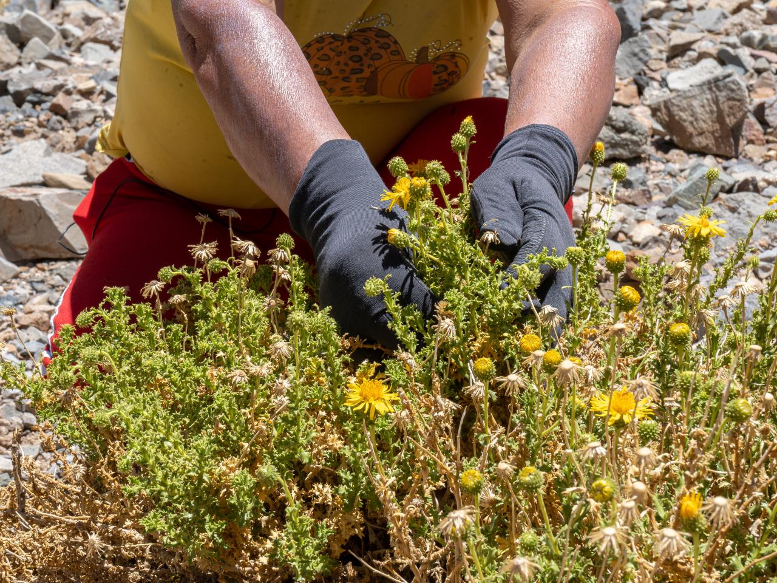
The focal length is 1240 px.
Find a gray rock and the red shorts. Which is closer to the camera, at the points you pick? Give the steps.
Gray rock: at (705, 115), depth ≈ 182.4 cm
Red shorts: at (172, 225), depth ≈ 136.4 cm
Comparison: 136.4 < 182.4
Closer to the camera: red shorts
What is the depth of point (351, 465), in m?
0.963
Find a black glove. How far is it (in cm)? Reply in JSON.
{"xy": [352, 239], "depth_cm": 107.5}
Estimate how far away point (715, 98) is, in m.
1.834
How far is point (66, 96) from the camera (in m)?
2.195
